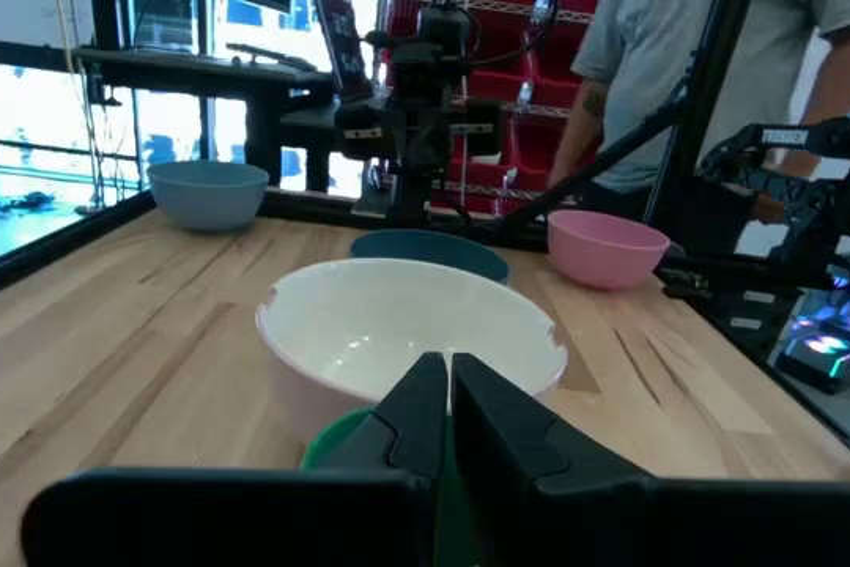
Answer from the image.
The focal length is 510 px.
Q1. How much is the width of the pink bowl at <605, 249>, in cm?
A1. approximately 13.1 cm

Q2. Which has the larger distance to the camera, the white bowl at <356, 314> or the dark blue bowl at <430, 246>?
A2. the dark blue bowl

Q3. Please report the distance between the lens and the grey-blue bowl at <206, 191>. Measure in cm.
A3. approximately 60.8 cm

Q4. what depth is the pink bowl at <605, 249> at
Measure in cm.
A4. approximately 59.8 cm

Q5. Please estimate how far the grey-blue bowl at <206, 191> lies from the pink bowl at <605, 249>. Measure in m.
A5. approximately 0.478 m

